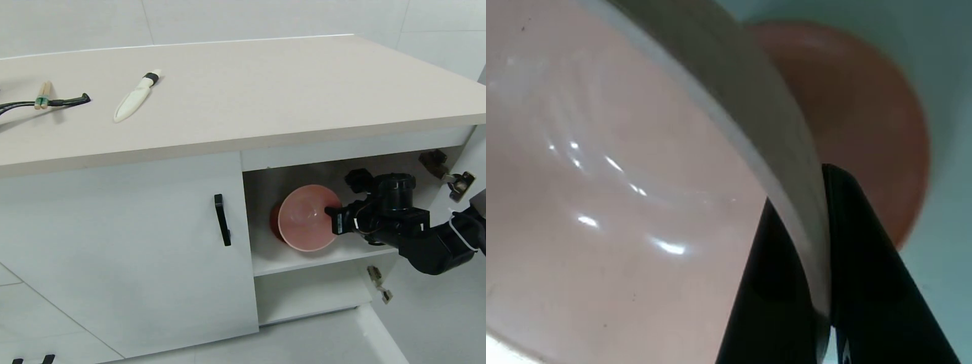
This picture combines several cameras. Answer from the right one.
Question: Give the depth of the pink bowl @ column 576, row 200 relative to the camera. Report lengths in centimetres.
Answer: 18 cm

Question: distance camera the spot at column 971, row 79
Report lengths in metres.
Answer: 0.22 m

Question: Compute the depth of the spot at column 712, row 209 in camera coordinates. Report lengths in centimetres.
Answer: 16 cm

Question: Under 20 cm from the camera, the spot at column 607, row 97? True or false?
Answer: True

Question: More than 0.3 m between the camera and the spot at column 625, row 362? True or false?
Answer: False

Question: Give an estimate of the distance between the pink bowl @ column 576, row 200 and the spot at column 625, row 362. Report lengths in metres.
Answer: 0.07 m

